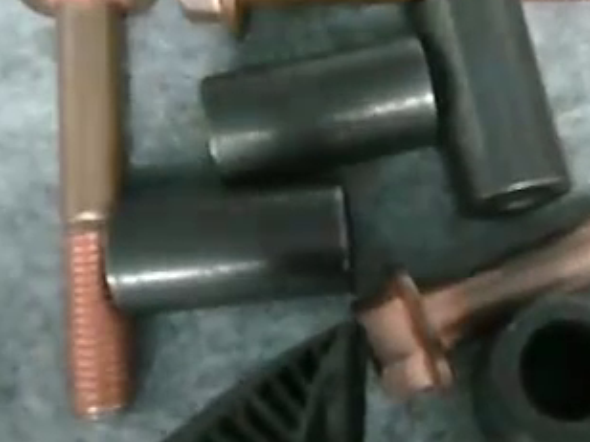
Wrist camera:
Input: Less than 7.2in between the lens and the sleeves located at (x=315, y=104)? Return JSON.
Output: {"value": true}
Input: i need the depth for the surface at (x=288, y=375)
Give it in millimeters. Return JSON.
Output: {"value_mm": 110}
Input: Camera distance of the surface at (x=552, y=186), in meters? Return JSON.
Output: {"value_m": 0.123}
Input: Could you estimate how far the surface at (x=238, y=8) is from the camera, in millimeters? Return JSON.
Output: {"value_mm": 139}
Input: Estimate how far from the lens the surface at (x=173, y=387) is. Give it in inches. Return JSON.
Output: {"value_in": 5.3}
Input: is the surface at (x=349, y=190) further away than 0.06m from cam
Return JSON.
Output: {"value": true}
